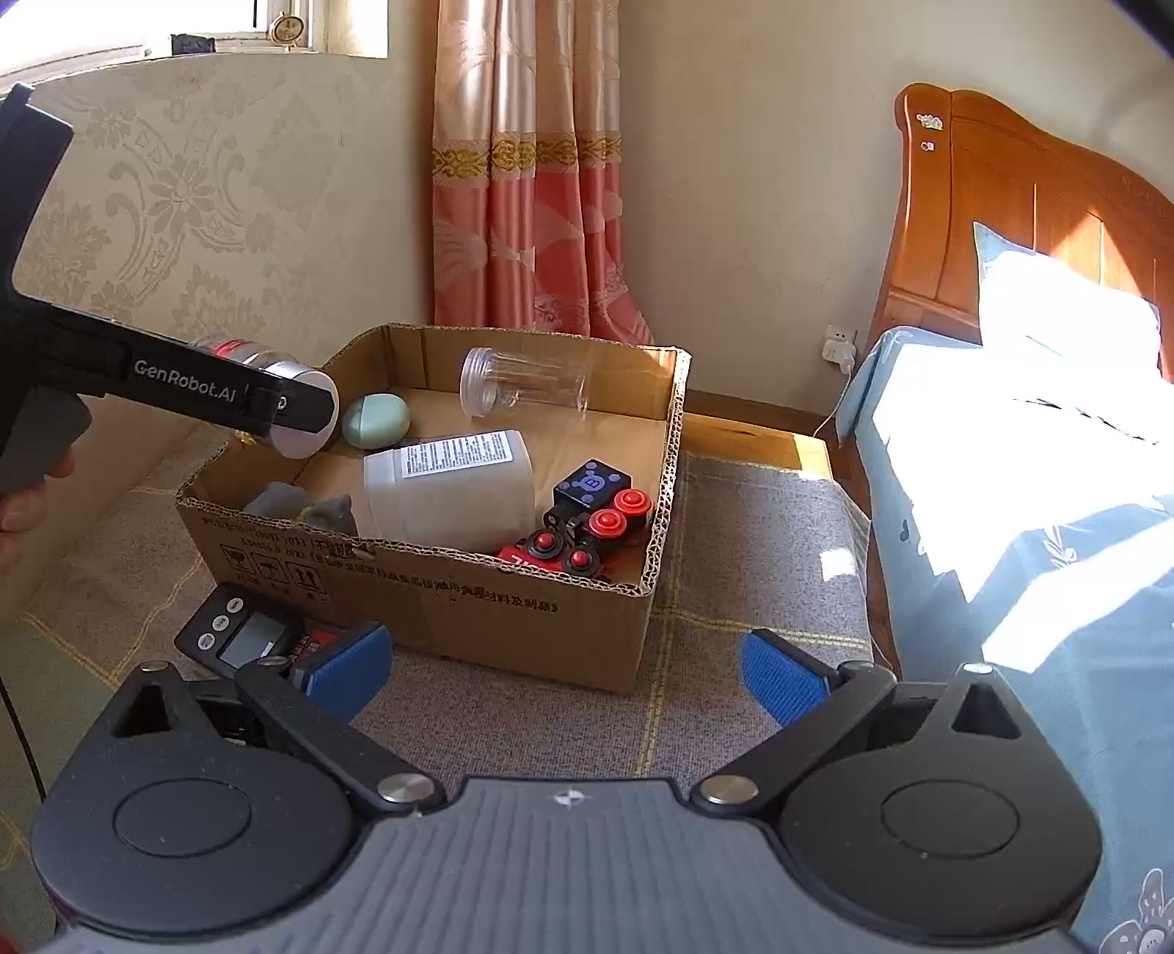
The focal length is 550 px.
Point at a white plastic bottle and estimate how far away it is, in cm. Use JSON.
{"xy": [447, 477], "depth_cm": 26.0}
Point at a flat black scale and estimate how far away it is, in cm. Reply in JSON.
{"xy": [242, 631], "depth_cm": 25.0}
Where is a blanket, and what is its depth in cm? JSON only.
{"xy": [756, 514], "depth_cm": 36.7}
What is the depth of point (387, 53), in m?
0.542
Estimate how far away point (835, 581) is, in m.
0.319
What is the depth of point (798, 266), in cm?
122.4
